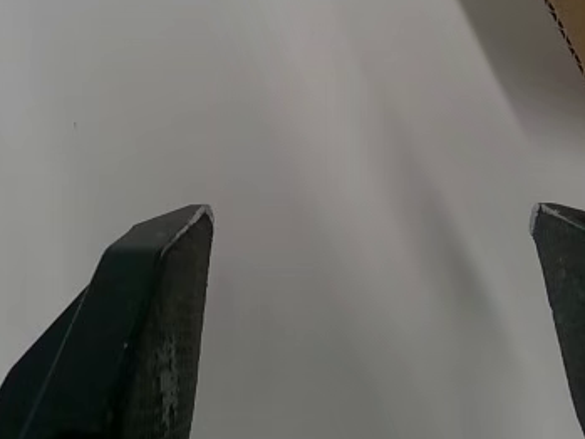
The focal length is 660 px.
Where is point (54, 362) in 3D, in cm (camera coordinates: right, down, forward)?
(-2.3, 1.4, 6.5)

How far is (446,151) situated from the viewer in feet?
0.50

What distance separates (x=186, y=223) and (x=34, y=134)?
0.10 meters

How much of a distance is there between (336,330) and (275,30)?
7.7 cm

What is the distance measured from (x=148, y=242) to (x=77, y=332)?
0.053ft

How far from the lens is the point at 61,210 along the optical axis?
0.539 ft

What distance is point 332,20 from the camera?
0.16m

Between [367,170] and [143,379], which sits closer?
[143,379]

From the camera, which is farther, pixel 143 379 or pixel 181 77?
pixel 181 77

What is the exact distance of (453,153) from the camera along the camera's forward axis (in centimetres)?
15.3

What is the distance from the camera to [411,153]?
0.15m

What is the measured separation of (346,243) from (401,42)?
0.171ft

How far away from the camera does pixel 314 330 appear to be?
5.82 inches

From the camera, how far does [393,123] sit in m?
0.16

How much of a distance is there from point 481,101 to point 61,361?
0.12 m

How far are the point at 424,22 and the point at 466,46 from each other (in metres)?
0.01

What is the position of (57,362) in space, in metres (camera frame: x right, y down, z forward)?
(-0.022, 0.014, 0.065)

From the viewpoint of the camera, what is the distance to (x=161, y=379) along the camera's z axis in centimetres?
7.1

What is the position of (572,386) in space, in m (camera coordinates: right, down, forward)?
(0.039, 0.023, 0.091)

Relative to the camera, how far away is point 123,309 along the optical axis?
6.8 cm

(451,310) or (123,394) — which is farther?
(451,310)
